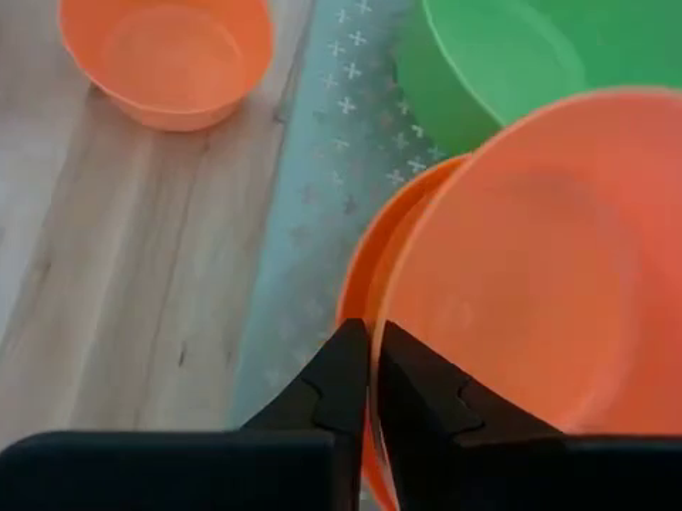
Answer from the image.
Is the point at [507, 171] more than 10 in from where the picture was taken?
no
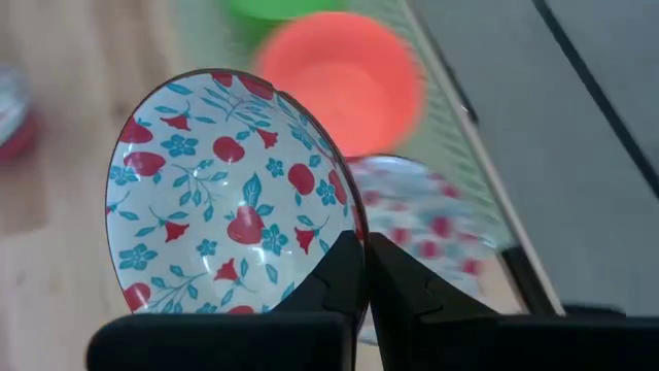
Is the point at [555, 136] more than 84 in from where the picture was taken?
no
